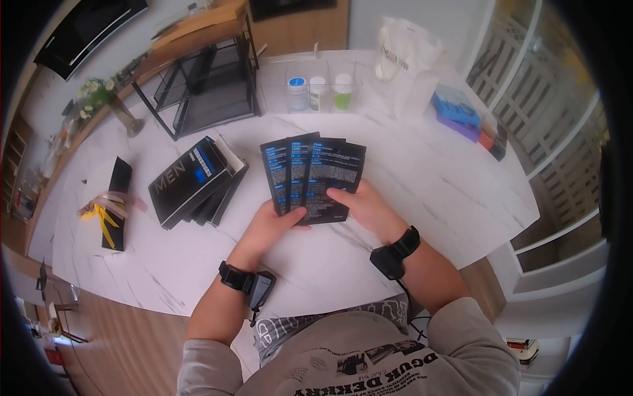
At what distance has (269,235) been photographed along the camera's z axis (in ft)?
1.07

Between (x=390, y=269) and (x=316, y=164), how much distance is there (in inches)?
8.82

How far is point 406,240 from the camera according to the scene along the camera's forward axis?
0.32 metres

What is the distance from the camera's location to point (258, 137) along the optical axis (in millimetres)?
521

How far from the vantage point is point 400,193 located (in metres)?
0.43

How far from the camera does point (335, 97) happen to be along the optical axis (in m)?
0.48

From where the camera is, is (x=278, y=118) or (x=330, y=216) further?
(x=278, y=118)

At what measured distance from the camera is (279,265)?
1.252ft

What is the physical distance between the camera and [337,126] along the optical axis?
20.46 inches

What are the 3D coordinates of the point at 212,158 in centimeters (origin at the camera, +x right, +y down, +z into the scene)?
(-17.2, -6.3, 34.3)

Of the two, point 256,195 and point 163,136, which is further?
point 163,136

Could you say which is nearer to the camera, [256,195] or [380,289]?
[380,289]

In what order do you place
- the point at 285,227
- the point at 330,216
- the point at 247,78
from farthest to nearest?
the point at 247,78 > the point at 330,216 > the point at 285,227

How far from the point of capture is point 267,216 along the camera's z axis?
1.091 feet

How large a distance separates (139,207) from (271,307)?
0.49m

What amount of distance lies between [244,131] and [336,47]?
4.735 feet

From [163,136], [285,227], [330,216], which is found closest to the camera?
[285,227]

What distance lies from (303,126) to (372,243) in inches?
13.45

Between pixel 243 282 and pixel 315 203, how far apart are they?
191 millimetres

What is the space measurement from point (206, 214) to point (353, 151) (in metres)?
0.31

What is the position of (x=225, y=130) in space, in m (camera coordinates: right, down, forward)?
(-0.240, -0.184, 0.550)

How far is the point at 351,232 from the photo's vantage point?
40.1 cm

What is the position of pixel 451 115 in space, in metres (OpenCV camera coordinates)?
(0.459, -0.242, 0.484)
